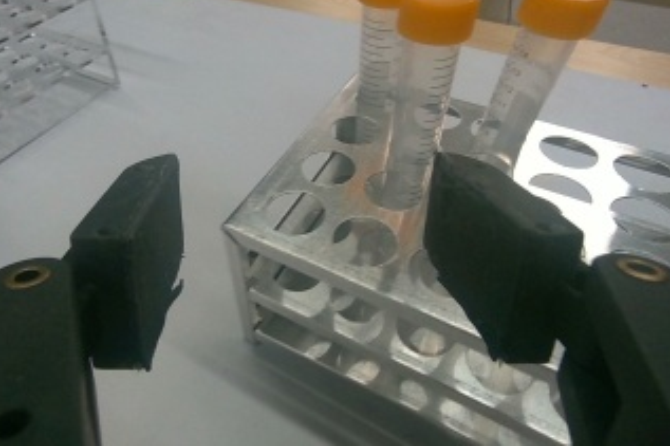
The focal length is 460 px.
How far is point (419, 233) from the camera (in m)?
0.135
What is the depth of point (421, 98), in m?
0.141
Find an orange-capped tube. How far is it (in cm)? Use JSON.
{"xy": [563, 7], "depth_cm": 12.3}
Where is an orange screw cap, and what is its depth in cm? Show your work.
Position in the image: (442, 1)
Endpoints: (400, 11), (476, 11)
Size in pixels = 476 − 400 = 76 px
Real size ≈ 2.0 cm
Distance = focal length × real size / size in pixels = 460 × 2.0 / 76 = 12.1 cm
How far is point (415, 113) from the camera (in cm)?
14.6
